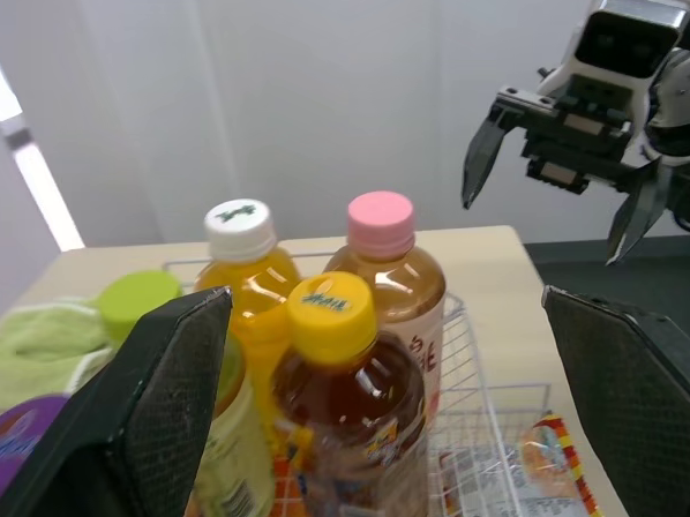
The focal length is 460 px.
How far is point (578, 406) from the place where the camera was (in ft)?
0.290

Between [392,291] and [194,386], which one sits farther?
[392,291]

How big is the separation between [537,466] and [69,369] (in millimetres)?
458

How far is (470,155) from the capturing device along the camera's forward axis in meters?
0.248

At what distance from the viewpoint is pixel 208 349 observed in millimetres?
85

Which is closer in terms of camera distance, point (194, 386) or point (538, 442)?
point (194, 386)

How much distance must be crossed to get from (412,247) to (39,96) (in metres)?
0.881

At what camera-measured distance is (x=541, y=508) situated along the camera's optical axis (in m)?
0.295

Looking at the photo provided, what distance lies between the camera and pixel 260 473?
0.240 metres

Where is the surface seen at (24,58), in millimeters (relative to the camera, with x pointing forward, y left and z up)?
(789, 557, 349)

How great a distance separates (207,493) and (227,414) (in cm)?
4.8

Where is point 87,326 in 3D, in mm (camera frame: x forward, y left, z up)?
(526, 298, -78)

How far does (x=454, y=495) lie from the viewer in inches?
12.43

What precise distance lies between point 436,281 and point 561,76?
4.77 inches

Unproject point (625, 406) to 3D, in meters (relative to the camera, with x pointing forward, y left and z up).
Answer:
(0.072, -0.045, -0.024)

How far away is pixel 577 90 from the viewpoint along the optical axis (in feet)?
0.739

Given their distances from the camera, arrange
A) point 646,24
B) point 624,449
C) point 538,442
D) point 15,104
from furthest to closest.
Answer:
point 15,104
point 538,442
point 646,24
point 624,449

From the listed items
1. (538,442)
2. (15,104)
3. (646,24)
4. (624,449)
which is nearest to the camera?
(624,449)

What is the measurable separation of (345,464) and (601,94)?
211mm

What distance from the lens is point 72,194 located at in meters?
0.900

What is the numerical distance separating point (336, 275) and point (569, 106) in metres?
0.159

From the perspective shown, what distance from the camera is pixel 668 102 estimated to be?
0.256m
